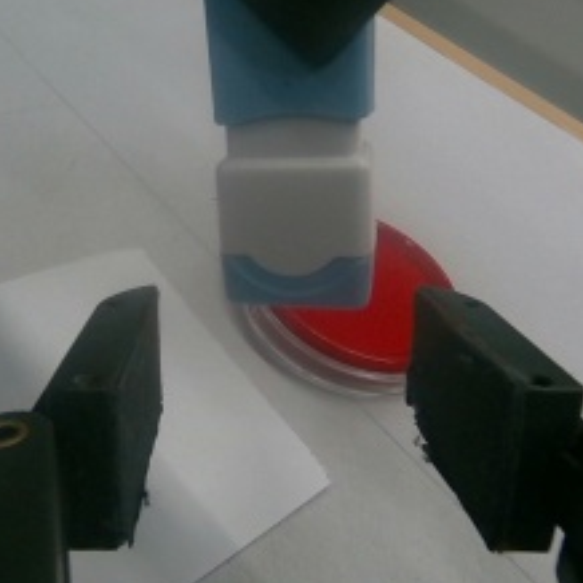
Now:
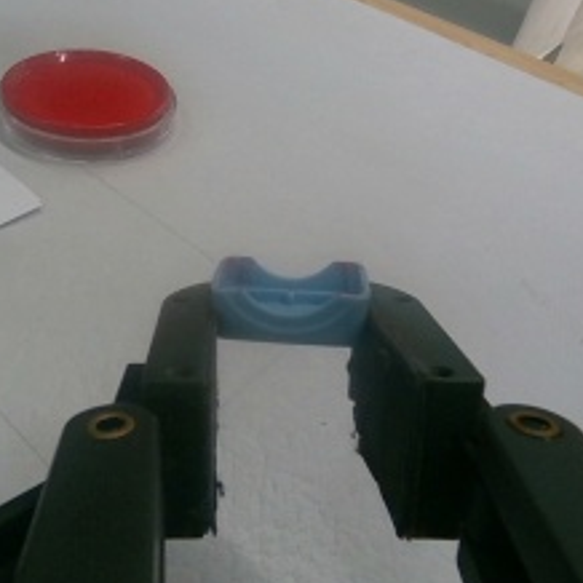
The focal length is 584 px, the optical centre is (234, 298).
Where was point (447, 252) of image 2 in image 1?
out of view
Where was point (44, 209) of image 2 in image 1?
[330, 487]
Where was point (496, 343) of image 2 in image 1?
out of view
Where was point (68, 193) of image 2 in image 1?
[352, 456]
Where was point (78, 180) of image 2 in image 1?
[359, 429]
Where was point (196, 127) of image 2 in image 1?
hidden
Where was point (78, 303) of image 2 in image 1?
out of view
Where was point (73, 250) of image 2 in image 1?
[385, 577]
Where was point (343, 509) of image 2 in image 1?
out of view
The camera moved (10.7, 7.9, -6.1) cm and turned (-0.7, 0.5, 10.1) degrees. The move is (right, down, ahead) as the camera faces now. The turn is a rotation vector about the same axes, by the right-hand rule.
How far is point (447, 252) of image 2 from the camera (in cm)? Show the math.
Same point in image 1: out of view, so can't triangulate
Estimated depth ≈ 23.8 cm
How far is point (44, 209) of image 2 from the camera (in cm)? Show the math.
Same point in image 1: (330, 487)
Lens distortion: small
Corrected for the turn = (330, 487) rotated by (0.7, -0.5, -10.1) degrees = (355, 460)
Parallax in x = 355 − 44 = 311 px
Pixels from centre = 355 − 234 = 121 px
Depth = (focal length × move right − pixels from centre × move ahead) ÷ parallax = (584 × 10.7 − 121 × (-6.1)) ÷ 311 = (6248.8 − (-738.1)) ÷ 311 = 6986.9 ÷ 311 = 22.5 cm
